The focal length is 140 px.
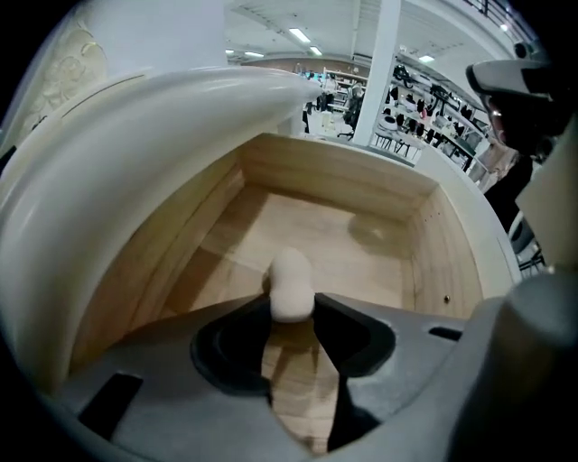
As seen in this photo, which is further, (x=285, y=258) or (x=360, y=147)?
(x=360, y=147)

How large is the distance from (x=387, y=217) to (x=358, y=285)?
11.2 cm

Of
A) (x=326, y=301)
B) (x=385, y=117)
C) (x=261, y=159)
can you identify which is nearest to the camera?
(x=326, y=301)

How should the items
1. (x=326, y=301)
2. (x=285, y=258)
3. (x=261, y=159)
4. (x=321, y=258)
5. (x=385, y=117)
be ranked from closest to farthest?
(x=326, y=301)
(x=285, y=258)
(x=321, y=258)
(x=261, y=159)
(x=385, y=117)

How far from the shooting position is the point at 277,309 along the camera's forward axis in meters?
0.088

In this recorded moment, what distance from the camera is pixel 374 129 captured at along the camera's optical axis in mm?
1687

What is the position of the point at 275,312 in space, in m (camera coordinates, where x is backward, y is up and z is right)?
(-0.088, -0.060, -0.011)

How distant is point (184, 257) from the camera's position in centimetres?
12.4

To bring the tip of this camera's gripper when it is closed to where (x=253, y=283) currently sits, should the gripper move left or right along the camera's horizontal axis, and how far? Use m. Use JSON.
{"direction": "left", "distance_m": 0.044}

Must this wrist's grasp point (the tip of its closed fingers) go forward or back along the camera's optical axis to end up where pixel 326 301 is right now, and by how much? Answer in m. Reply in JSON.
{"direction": "back", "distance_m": 0.029}

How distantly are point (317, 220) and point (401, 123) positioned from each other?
2859mm

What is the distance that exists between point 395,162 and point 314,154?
9.0cm

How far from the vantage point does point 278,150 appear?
0.150 m

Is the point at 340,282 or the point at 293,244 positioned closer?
the point at 340,282

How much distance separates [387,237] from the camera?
15.2cm

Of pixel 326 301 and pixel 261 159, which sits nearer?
pixel 326 301

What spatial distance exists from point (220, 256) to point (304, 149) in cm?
15.0

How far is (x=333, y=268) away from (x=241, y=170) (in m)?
0.178

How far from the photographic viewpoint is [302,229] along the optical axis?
158 mm

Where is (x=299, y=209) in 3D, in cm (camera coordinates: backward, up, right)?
(-17.4, 2.4, 1.1)

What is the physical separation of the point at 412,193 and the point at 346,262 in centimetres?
12.0

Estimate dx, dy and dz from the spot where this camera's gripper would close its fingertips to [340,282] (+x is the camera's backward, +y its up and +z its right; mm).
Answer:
(-14, 0, 41)

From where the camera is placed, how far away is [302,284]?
9.7cm

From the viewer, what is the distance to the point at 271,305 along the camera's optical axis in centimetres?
8.9

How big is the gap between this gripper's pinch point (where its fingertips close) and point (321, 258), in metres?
0.043

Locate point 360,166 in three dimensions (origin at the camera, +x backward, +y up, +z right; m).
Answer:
(-0.135, 0.070, 0.078)

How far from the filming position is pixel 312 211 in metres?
0.172
